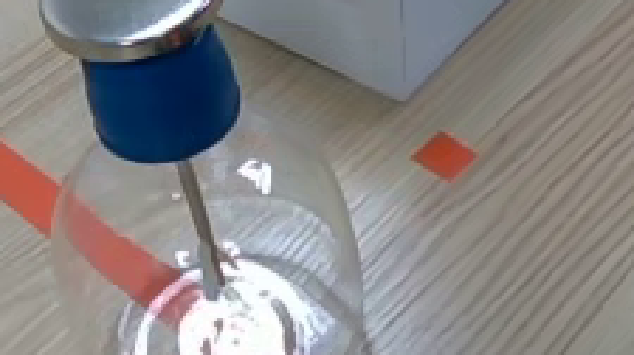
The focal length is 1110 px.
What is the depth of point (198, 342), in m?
0.312
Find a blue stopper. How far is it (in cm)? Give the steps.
Position in the image: (167, 108)
Edge pixels: (94, 121), (235, 84)
Span in pixels = sqrt((235 - 94)^2 + (121 - 84)^2) = 146 px
True span: about 3.8 cm
Distance from the camera = focal length * true span / span in pixels = 1110 * 3.8 / 146 = 28.9 cm
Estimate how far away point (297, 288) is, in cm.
31.4
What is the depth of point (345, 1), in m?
0.438
